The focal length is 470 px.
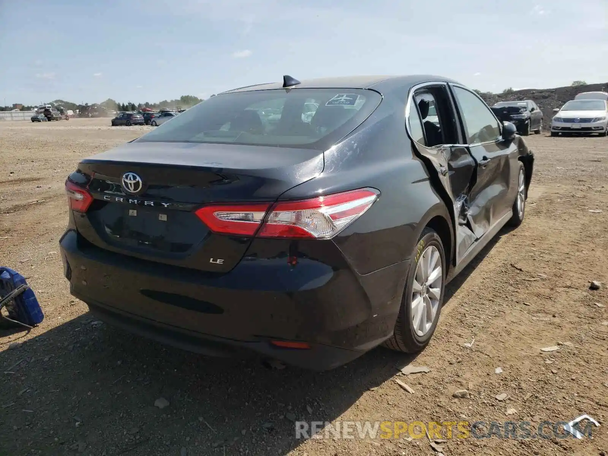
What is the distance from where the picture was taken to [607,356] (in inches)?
112

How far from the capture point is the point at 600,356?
9.37ft

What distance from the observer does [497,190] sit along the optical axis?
4.30m

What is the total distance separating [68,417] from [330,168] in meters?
1.82

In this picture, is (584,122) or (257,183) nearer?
(257,183)

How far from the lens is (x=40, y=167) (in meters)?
10.7

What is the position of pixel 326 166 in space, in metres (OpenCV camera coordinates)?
(0.11, -0.29, 2.20)

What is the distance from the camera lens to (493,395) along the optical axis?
2.52 m

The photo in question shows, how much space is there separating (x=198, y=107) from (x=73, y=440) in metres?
2.26

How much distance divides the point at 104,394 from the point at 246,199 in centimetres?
145

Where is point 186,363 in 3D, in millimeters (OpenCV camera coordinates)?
(-716, 825, 2848)

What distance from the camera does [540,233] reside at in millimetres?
5312

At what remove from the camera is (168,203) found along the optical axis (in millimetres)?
2162

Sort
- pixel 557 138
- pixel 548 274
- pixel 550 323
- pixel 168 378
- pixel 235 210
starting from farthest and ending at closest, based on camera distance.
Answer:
pixel 557 138, pixel 548 274, pixel 550 323, pixel 168 378, pixel 235 210

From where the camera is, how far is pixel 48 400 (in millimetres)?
2518

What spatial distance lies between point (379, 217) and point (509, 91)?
47565 mm

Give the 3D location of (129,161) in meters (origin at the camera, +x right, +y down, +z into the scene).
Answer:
(-0.88, -0.33, 2.35)

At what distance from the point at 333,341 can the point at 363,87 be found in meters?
1.65

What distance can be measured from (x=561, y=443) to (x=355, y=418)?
37.8 inches

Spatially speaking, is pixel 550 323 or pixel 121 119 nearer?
pixel 550 323

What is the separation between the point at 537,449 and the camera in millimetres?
2145

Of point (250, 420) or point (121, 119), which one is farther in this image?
point (121, 119)

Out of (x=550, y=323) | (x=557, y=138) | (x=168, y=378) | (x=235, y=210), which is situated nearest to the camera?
(x=235, y=210)
